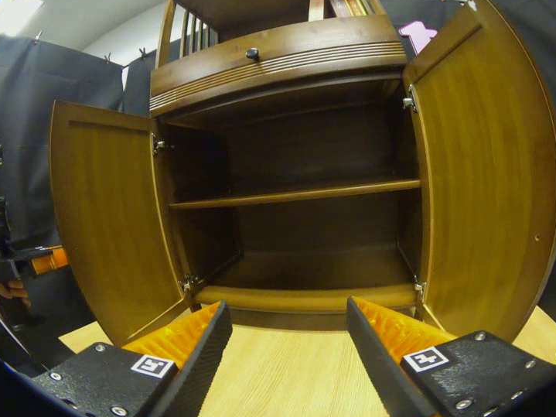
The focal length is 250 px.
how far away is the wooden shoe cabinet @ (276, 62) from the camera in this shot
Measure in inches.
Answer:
roughly 16.1 inches
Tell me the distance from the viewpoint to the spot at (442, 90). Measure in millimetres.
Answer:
roughly 238 millimetres
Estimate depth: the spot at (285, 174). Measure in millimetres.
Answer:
roughly 862 millimetres
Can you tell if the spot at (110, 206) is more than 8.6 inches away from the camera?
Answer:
yes
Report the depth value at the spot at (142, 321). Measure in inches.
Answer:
roughly 18.4 inches
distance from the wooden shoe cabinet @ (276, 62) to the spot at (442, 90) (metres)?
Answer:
roughly 0.321 metres
